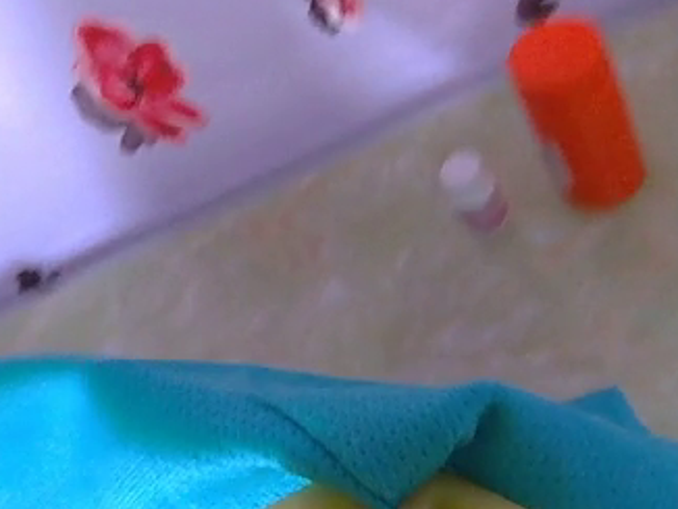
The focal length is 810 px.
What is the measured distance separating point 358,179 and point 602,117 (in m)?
0.211

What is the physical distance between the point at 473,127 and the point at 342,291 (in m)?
0.148

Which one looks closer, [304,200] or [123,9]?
[123,9]

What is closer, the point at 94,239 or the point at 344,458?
the point at 344,458

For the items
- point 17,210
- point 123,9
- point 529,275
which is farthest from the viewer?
point 17,210

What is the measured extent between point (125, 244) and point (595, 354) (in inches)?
16.28

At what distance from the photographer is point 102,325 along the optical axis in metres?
0.630

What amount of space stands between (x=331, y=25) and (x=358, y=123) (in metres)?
0.090

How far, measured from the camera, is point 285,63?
0.583 metres

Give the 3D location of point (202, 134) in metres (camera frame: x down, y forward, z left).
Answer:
(-0.094, 0.625, 0.105)

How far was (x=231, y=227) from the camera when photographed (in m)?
0.622

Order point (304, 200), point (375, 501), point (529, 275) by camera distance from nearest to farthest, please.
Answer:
point (375, 501) → point (529, 275) → point (304, 200)

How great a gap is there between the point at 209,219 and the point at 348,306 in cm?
17.8

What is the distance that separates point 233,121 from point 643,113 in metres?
0.298

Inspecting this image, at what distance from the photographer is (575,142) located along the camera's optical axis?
0.427 meters

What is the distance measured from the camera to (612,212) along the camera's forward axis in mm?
468

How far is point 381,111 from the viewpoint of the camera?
24.48 inches

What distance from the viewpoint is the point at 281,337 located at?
53.7 cm

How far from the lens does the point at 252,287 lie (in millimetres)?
576

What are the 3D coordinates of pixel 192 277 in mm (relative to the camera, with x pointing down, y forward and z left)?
(16, 611, 108)

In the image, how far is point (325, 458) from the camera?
8.7cm

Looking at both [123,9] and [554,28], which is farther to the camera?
[123,9]

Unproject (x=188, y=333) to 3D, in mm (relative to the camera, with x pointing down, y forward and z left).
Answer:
(55, 581, 105)
